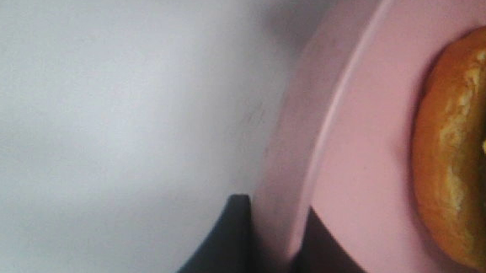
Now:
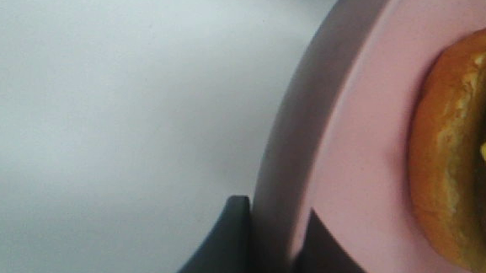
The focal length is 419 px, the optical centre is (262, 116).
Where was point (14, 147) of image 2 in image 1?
out of view
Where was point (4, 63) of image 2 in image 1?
out of view
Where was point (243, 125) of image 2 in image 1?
out of view
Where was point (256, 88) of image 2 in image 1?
out of view
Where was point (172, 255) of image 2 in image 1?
out of view
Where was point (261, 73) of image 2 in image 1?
out of view
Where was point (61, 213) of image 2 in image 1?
out of view
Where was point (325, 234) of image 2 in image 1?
on the gripper
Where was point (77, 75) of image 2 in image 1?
out of view
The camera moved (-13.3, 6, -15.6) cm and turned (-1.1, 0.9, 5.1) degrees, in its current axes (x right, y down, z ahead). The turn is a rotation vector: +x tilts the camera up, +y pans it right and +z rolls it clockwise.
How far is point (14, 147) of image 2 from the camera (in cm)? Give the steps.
Match in image 1: out of view, so can't triangulate
Depth ≈ 20.5 cm
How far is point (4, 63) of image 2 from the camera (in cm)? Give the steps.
Match in image 1: out of view, so can't triangulate
Depth ≈ 19.7 cm
